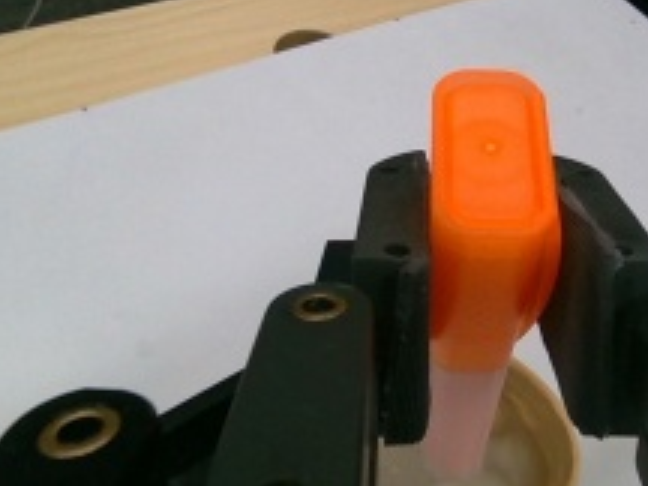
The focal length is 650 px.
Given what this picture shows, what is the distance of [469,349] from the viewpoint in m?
0.098

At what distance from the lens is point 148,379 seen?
280 mm

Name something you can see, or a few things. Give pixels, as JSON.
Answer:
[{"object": "glossy orange cap", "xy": [487, 217]}]

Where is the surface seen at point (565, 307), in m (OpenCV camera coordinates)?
(0.035, 0.009, 0.091)

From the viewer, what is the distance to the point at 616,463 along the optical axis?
0.269 meters

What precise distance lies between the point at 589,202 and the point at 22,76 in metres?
0.382

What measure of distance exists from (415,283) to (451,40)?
0.378 m

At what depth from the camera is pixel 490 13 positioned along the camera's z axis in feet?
1.461

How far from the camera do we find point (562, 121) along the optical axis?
0.389 metres

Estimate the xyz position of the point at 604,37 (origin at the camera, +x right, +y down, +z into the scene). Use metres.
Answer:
(0.206, -0.151, 0.446)

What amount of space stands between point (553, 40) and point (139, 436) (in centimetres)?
44.1

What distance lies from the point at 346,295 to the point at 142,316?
232 mm

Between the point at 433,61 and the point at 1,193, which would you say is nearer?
the point at 1,193

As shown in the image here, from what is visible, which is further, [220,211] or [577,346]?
[220,211]

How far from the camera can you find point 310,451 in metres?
0.057

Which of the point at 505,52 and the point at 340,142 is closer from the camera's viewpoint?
the point at 340,142

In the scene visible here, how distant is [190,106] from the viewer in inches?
14.47

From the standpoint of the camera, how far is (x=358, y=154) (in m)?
0.358
